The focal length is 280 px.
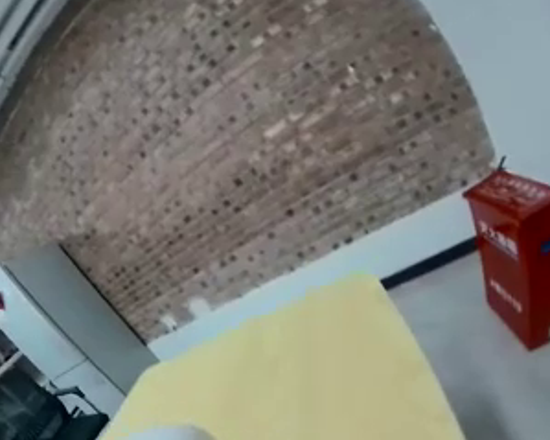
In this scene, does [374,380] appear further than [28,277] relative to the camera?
No

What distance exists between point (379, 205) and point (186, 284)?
120.3 centimetres

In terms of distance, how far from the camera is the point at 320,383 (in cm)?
29.5

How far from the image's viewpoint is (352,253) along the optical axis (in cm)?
158.6

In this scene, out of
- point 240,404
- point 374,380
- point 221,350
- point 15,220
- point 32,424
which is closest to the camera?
point 374,380

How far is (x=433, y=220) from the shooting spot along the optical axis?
1.521 m

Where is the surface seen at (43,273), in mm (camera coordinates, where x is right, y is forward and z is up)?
(-1410, 1317, -239)

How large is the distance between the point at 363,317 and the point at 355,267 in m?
1.277

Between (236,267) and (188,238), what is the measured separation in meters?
0.335

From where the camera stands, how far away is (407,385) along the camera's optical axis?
23.8 centimetres

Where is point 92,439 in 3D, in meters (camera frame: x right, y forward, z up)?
(-0.821, 0.826, -0.997)

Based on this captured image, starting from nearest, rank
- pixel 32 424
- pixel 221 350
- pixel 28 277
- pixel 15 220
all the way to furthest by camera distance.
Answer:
pixel 221 350 → pixel 32 424 → pixel 28 277 → pixel 15 220

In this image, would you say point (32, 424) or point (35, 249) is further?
point (35, 249)

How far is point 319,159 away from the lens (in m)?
1.482

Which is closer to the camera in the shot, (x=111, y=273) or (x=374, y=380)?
(x=374, y=380)

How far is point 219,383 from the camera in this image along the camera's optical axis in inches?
15.30

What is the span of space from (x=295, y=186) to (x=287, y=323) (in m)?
1.114

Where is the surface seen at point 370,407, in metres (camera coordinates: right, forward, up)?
(0.104, 0.232, -0.170)

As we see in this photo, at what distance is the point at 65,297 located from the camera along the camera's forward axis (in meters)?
1.367

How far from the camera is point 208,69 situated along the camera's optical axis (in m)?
1.385

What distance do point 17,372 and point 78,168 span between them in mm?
1343

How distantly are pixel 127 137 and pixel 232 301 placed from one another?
1.162 metres

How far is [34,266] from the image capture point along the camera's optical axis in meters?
1.283
